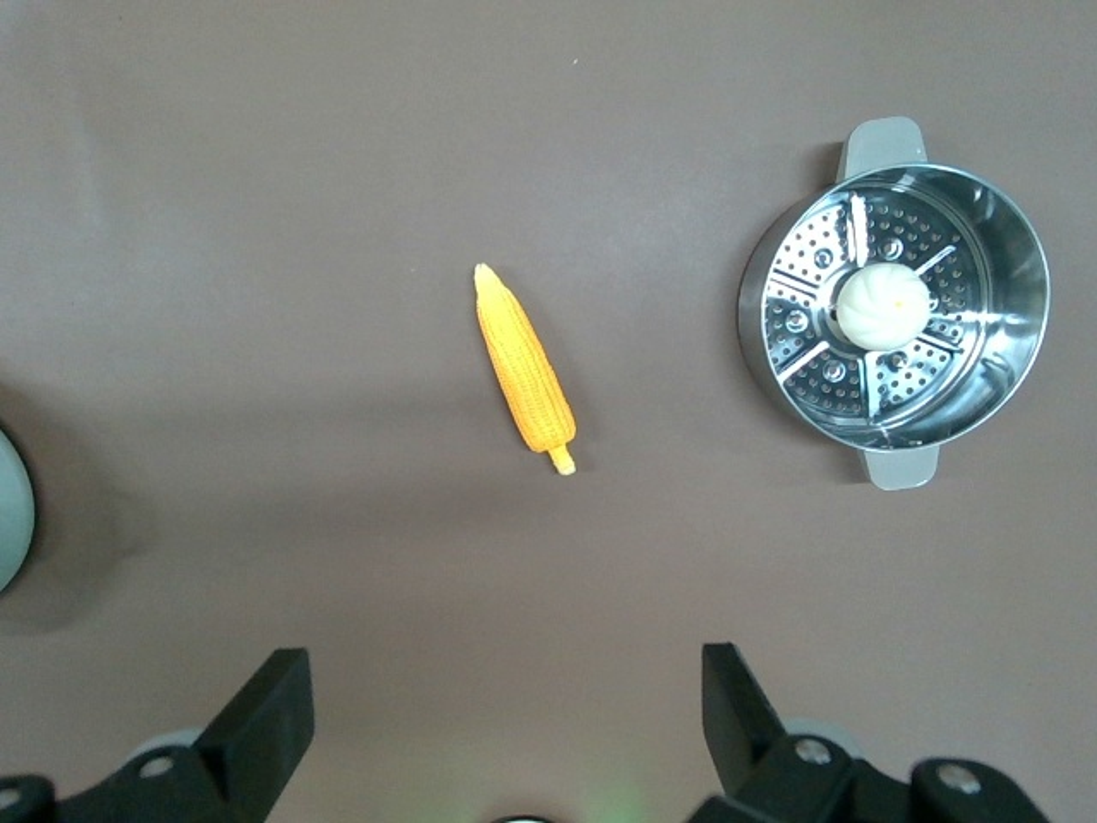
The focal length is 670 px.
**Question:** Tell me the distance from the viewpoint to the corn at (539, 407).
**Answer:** Approx. 23.5 in.

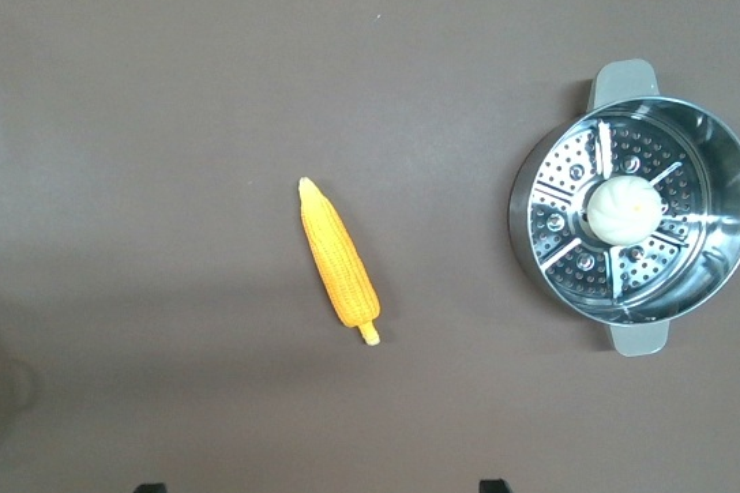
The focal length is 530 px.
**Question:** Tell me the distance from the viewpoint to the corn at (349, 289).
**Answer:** Approx. 23.4 in.

